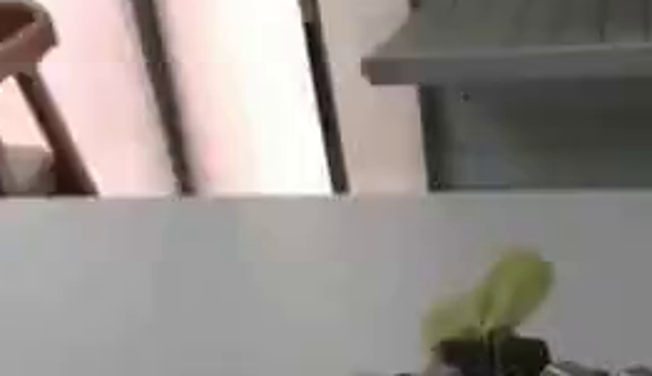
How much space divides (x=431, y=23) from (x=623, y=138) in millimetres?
412

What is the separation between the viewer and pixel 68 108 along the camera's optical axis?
210.5 cm

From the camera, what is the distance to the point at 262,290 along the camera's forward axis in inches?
17.35

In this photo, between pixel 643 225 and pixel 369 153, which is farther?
pixel 369 153

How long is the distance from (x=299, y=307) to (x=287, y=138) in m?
1.47

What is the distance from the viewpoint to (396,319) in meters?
0.39

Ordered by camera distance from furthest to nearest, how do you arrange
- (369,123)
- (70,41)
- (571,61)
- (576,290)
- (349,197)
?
(70,41)
(369,123)
(571,61)
(349,197)
(576,290)

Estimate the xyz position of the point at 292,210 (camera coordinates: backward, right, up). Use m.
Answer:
(-0.526, -0.019, -0.014)

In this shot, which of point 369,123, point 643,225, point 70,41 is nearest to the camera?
point 643,225

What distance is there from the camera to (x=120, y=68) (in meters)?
2.00

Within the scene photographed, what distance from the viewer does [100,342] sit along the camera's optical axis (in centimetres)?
42.4

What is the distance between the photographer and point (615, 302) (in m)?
0.36

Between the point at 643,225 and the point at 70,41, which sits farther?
the point at 70,41

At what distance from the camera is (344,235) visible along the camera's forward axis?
48.2cm

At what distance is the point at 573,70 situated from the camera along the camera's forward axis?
3.176 feet

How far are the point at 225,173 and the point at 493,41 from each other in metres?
1.06

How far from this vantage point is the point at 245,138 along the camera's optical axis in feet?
6.31

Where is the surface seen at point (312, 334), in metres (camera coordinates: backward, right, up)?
(-0.393, -0.005, -0.068)

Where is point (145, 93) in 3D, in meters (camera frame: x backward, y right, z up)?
(-1.992, -0.403, 0.218)

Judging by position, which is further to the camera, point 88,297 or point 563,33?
point 563,33

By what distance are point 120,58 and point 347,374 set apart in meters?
1.73

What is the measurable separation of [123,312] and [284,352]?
0.10 m

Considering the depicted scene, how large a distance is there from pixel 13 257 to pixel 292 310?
0.687 ft
